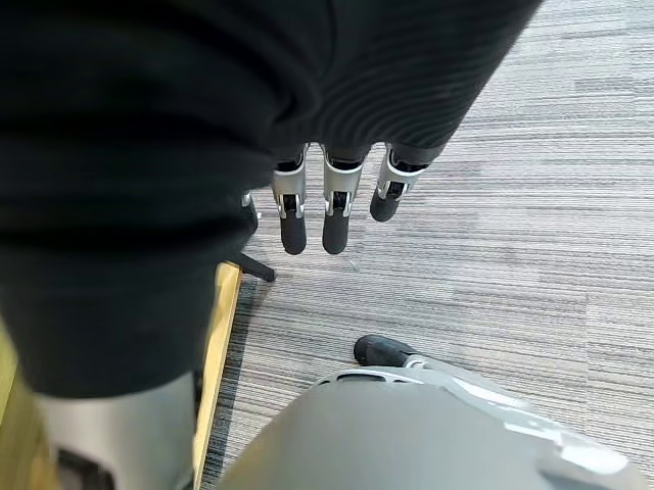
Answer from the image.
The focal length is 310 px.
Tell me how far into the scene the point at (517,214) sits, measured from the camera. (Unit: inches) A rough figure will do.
21 inches

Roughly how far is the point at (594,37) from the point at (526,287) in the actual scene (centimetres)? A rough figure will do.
50 centimetres

